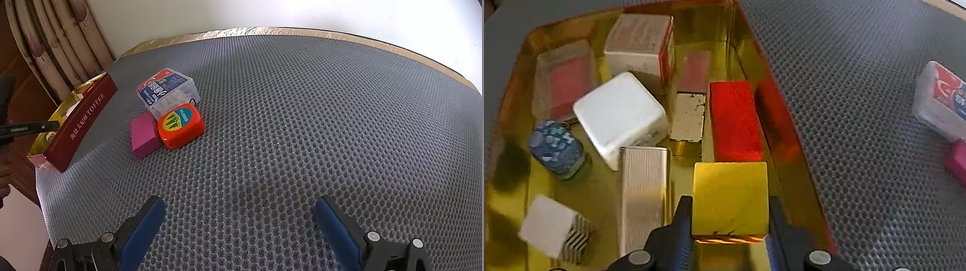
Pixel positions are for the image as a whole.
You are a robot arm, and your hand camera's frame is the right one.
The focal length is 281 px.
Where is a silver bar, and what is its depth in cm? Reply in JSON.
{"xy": [642, 201], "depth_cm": 13.7}
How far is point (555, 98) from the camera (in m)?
0.179
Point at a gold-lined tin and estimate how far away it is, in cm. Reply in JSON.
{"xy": [504, 252], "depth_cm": 11.0}
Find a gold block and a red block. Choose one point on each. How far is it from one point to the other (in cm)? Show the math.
Gold block: pixel (730, 199), depth: about 10.7 cm
Red block: pixel (735, 120), depth: about 18.2 cm
Gap in the image plane: about 3.3 cm
Depth gap = 18.2 - 10.7 = 7.5 cm
Distance = sqrt(gap in the image plane^2 + depth gap^2) = sqrt(3.3^2 + 7.5^2) = 8.2 cm
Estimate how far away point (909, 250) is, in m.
0.166
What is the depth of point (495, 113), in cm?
19.8
